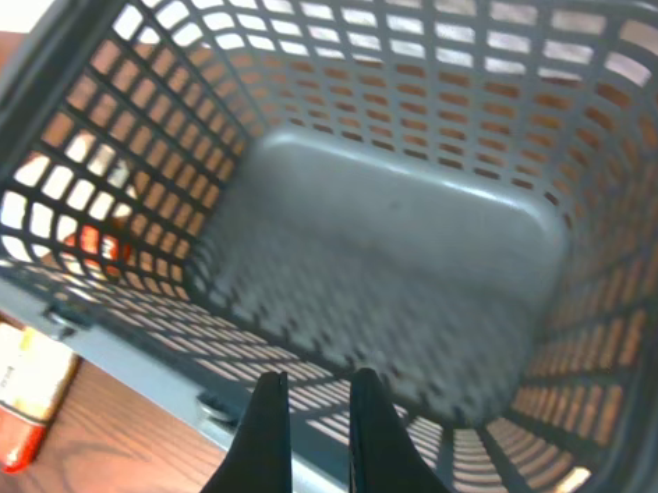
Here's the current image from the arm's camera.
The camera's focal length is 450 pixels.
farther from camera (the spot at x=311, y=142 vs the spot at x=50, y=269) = the spot at x=311, y=142
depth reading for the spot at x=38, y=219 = 343 millimeters
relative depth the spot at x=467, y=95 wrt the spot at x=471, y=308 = -69 millimeters
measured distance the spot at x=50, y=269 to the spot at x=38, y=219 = 51 millimeters
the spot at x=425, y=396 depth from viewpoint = 401 millimeters
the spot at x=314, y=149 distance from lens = 514 millimeters
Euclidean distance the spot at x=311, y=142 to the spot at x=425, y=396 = 295 millimeters
